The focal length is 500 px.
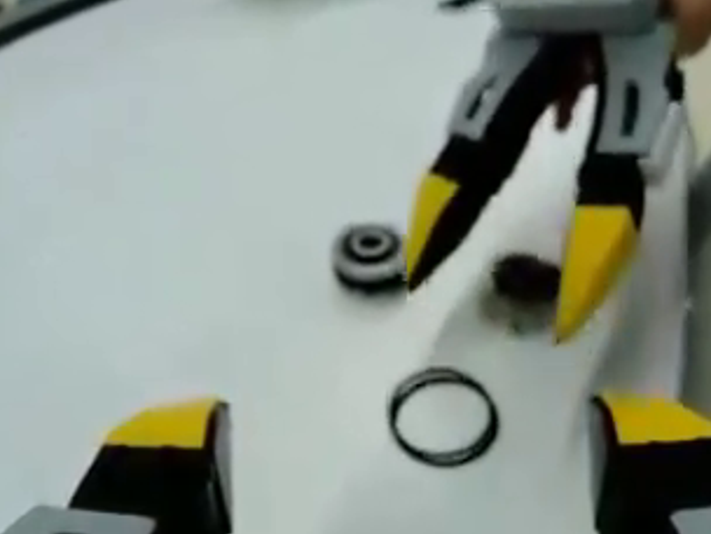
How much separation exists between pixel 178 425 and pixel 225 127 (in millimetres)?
355

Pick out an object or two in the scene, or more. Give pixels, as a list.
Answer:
- ring (440,413)

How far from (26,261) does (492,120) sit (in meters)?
0.310

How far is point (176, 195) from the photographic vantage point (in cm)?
33.8

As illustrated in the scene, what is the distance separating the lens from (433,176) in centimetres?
21.2

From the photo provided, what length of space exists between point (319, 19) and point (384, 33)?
0.434 feet

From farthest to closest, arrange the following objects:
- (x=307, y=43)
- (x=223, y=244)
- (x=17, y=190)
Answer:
1. (x=307, y=43)
2. (x=17, y=190)
3. (x=223, y=244)

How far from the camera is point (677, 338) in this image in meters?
0.212

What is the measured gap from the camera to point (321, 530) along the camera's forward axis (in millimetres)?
170

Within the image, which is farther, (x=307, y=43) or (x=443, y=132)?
(x=307, y=43)

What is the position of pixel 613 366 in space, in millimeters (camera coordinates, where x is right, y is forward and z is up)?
(118, 208, -51)

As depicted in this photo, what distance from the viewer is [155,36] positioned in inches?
26.85

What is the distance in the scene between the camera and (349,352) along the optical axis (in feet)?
0.762

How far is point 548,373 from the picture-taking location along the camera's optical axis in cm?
21.2

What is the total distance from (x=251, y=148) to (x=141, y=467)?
1.082ft

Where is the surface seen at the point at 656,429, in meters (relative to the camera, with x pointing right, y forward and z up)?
(0.059, 0.085, -0.036)

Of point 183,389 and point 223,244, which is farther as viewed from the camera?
point 223,244

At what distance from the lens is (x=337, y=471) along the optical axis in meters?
0.188
